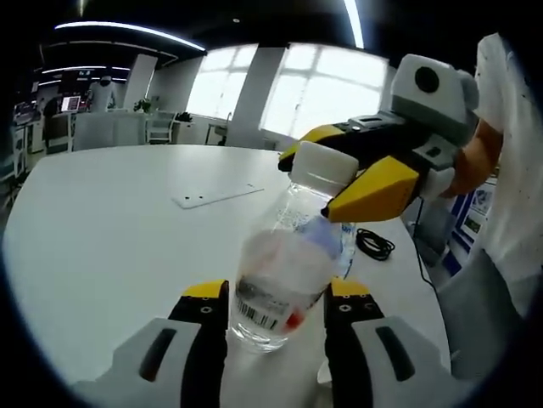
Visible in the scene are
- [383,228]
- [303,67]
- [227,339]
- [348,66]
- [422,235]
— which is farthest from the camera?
[303,67]

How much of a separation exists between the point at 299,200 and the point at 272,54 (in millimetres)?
3527

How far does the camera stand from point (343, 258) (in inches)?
11.86

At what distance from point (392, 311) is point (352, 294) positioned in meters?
0.230

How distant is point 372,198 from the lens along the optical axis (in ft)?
0.227

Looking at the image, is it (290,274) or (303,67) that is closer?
(290,274)

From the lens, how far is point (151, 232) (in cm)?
22.0

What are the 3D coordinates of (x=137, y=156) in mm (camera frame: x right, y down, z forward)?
(-496, -161, 481)

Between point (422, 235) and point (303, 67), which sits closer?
point (422, 235)

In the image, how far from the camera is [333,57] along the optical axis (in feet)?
6.718

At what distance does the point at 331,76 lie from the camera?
7.058 ft

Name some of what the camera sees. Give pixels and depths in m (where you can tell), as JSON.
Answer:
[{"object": "white table", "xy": [110, 229]}, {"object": "bottle", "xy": [284, 273], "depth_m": 0.080}]

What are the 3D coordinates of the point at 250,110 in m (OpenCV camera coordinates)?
(-0.456, -1.621, 2.837)

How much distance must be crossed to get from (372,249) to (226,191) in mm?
389

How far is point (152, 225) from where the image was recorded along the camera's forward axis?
0.767 feet

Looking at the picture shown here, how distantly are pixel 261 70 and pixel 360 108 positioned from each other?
1856 mm

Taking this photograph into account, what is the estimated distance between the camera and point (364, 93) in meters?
1.992

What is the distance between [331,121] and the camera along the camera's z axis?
232.8 cm
